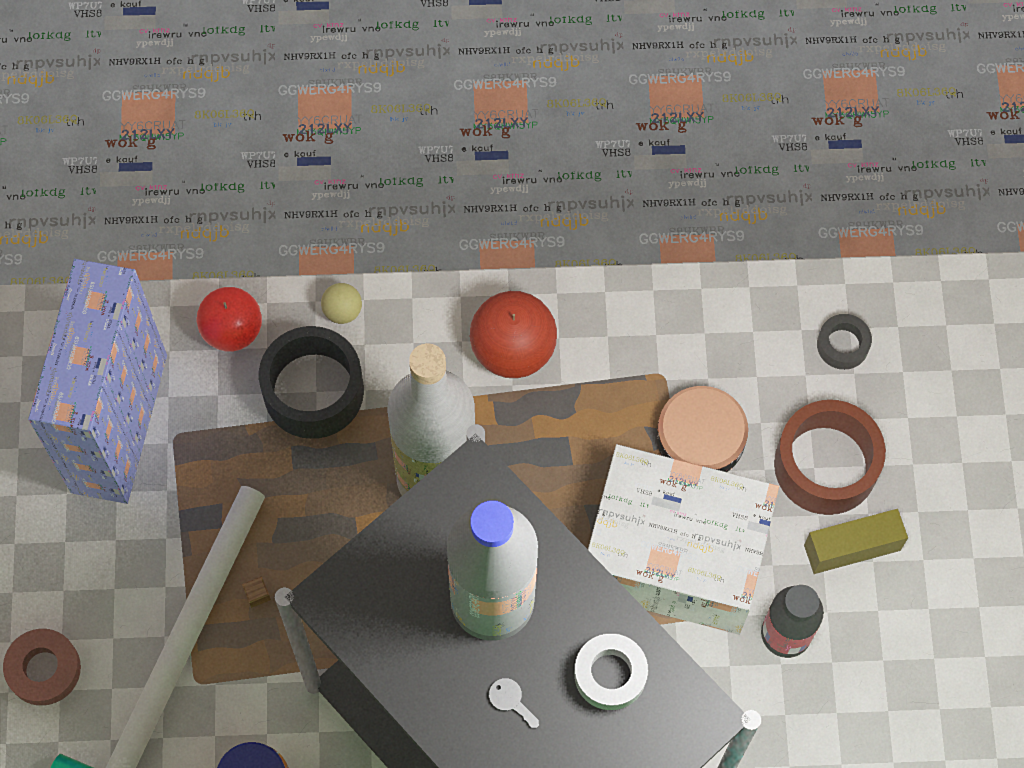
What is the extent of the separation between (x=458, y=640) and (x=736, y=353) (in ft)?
1.785

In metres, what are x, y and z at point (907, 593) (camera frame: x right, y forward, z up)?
(0.369, 2.071, -0.196)

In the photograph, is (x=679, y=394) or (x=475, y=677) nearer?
(x=475, y=677)

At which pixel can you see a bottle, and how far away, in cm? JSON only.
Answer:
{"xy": [492, 571], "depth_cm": 158.6}

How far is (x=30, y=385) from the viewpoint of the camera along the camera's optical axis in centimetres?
213.8

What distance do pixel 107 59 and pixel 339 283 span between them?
118.7 cm

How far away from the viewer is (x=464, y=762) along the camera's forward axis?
170.2 cm

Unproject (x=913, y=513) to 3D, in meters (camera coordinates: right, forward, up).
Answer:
(0.380, 2.099, -0.122)

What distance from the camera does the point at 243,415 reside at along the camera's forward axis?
2.129 metres

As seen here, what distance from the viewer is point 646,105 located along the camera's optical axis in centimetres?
317.2

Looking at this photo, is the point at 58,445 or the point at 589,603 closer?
the point at 589,603

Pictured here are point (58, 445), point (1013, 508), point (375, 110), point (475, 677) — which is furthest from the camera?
point (375, 110)

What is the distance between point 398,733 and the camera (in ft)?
6.582

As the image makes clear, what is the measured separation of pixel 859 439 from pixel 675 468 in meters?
0.204

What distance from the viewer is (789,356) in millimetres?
2155

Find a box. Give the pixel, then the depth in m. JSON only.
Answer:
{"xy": [99, 381], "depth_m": 1.918}

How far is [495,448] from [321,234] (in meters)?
1.045

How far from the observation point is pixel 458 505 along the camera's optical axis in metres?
1.776

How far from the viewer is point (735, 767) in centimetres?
186.0
